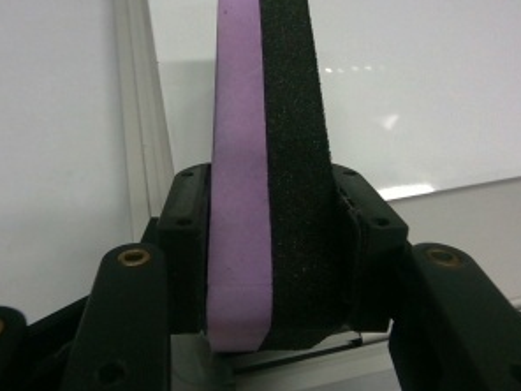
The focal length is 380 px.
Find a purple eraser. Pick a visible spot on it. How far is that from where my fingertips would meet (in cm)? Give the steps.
Where the fingertips would meet: at (261, 208), depth: about 11.4 cm
Purple eraser: at (240, 259), depth: about 8.1 cm
Forward = object depth - fingertip depth = 8.1 - 11.4 = -3.3 cm
Right of the fingertips: about -0.7 cm
Down from the fingertips: about 0.9 cm
Straight-line distance = sqrt(forward^2 + right^2 + down^2) = sqrt((-3.3)^2 + (-0.7)^2 + 0.9^2) = 3.5 cm
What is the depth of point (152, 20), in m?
0.193
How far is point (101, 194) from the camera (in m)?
0.151
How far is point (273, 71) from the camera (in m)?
0.102
